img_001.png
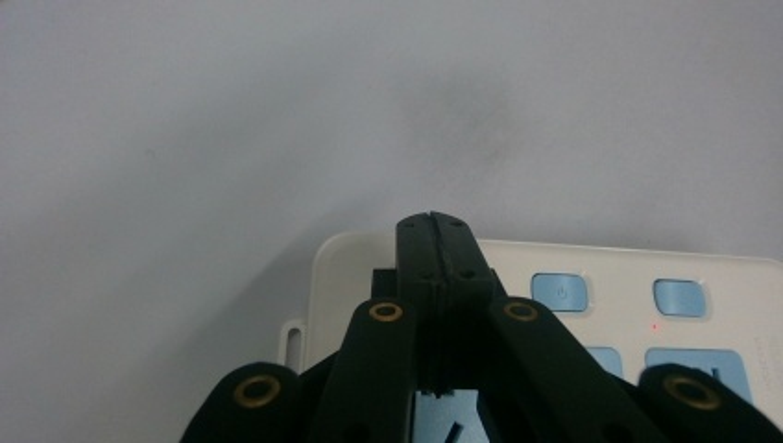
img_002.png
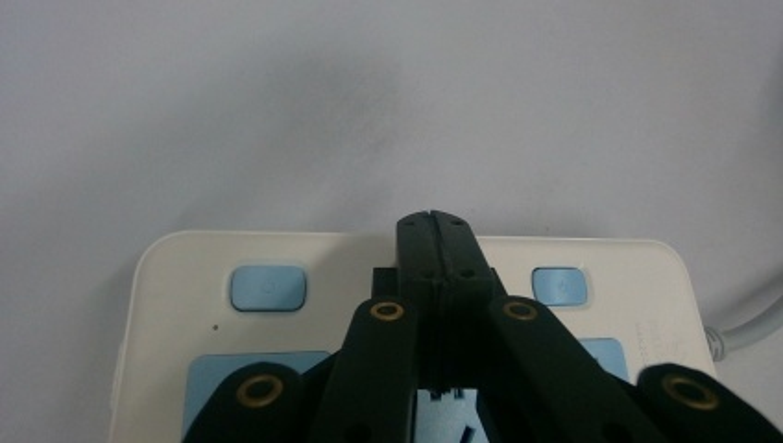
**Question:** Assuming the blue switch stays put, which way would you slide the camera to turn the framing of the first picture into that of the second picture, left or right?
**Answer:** right

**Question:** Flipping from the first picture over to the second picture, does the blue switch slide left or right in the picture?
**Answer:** left

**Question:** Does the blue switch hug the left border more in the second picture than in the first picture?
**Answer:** yes

